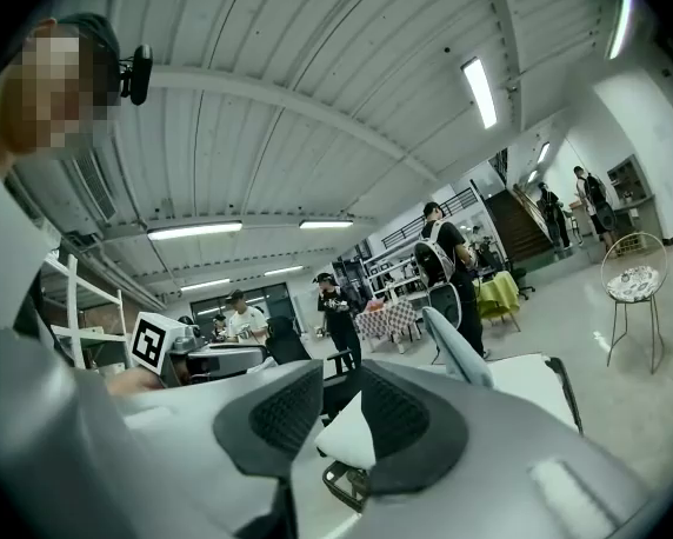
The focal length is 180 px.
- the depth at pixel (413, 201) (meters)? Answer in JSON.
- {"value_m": 3.889}
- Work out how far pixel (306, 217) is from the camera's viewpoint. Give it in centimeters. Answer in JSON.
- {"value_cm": 341.0}
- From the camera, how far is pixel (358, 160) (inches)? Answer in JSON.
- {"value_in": 94.0}
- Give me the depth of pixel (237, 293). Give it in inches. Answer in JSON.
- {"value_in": 80.7}
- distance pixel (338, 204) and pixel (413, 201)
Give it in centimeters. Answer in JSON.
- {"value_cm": 188.0}
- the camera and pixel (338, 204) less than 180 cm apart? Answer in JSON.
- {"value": false}
